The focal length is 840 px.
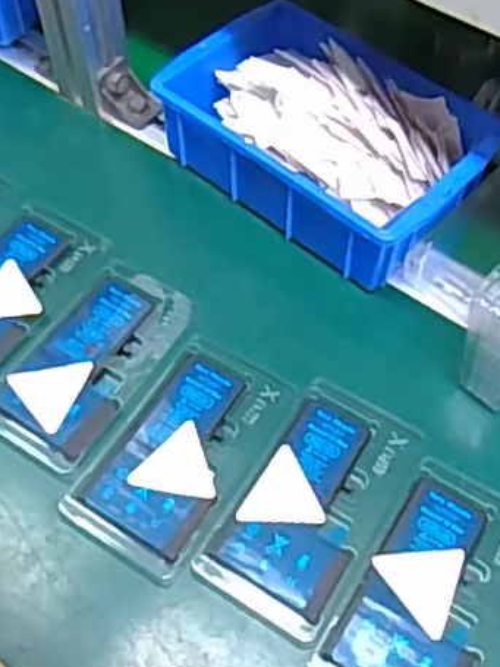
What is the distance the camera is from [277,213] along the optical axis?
53.2 cm

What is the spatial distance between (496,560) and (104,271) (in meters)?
0.283

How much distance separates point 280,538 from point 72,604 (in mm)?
107

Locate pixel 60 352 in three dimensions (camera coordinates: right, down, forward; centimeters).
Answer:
(-11.0, 1.0, 50.1)

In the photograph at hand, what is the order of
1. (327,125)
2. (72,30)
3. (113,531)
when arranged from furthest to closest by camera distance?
1. (72,30)
2. (327,125)
3. (113,531)

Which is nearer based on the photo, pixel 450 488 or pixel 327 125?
pixel 450 488

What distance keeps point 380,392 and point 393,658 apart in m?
0.143

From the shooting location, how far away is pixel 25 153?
0.593 meters

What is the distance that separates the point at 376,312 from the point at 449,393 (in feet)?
0.226

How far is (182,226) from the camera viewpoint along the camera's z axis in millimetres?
557

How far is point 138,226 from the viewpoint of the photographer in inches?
21.89

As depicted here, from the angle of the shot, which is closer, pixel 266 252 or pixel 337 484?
pixel 337 484

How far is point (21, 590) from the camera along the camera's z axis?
0.437m

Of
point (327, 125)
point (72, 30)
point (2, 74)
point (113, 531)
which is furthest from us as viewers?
point (2, 74)

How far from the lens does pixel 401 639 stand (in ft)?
1.364

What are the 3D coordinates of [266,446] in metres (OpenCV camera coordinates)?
(0.009, 0.061, 0.467)

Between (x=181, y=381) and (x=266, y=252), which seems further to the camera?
(x=266, y=252)

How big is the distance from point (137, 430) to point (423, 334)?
0.181 meters

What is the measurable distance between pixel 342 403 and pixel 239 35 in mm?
270

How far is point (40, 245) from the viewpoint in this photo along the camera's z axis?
1.776ft

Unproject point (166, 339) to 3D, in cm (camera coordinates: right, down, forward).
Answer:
(-5.0, 0.3, 50.7)

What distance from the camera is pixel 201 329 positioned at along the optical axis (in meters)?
0.512

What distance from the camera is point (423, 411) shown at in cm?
48.5
